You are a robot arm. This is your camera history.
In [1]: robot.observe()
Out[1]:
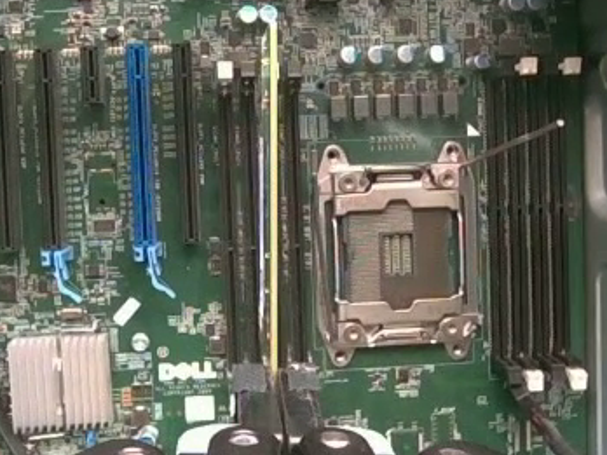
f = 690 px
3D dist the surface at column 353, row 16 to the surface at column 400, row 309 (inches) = 5.5
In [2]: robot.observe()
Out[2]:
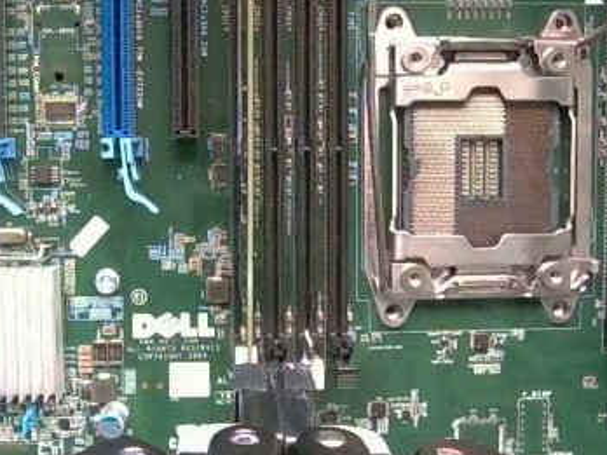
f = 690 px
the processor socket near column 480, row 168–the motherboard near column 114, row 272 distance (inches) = 4.9
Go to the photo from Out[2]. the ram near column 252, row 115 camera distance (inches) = 8.5
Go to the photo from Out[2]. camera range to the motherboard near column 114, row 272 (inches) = 8.6
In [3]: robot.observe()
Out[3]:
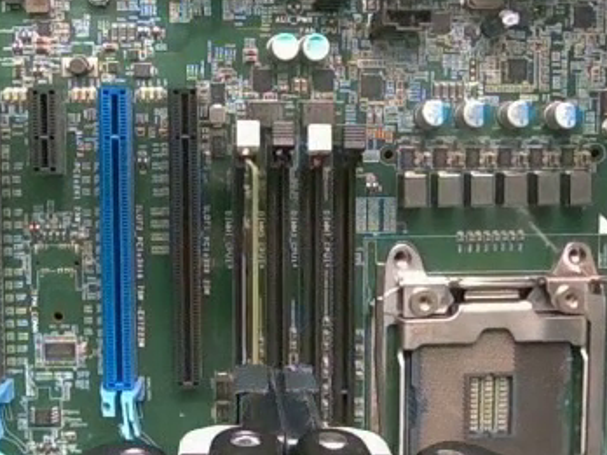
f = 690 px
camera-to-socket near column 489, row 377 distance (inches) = 9.0
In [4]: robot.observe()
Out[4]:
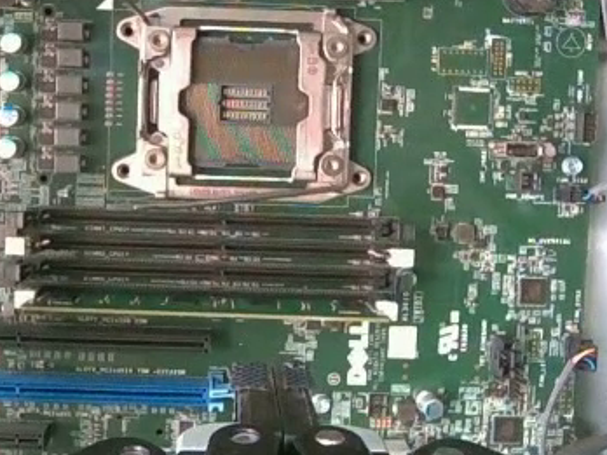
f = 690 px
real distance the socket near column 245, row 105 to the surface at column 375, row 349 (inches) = 4.5
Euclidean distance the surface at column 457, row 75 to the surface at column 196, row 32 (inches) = 4.2
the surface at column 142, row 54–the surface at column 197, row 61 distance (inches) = 0.9
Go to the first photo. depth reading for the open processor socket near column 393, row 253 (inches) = 13.0
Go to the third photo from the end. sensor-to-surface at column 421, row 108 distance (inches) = 8.8
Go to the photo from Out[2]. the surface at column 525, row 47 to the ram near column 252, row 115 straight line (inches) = 3.6
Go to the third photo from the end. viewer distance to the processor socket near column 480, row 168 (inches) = 9.0
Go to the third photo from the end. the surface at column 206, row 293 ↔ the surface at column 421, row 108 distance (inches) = 3.6
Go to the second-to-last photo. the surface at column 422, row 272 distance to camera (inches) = 8.7
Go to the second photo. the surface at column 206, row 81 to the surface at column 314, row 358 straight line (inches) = 3.7
